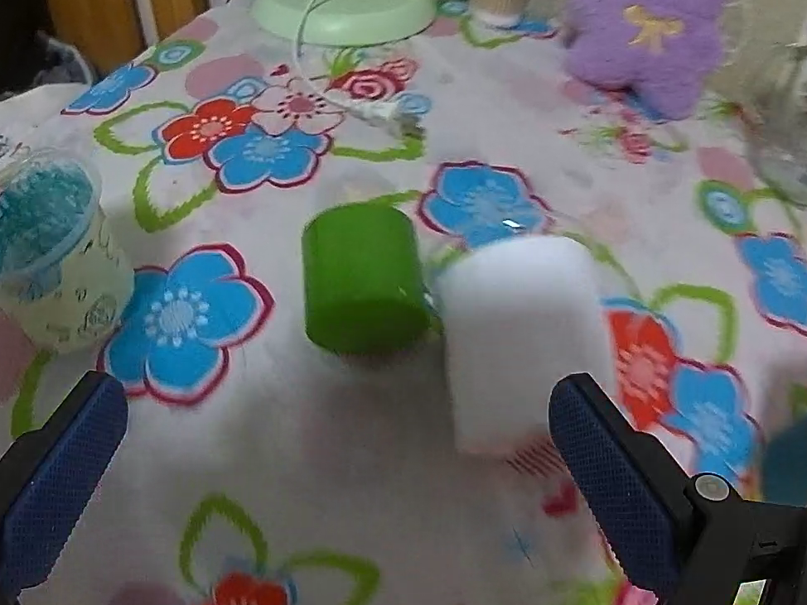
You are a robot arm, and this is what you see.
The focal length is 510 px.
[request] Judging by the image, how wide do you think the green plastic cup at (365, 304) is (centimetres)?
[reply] Probably around 4.7 centimetres.
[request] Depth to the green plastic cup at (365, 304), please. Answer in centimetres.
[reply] Close to 19.2 centimetres.
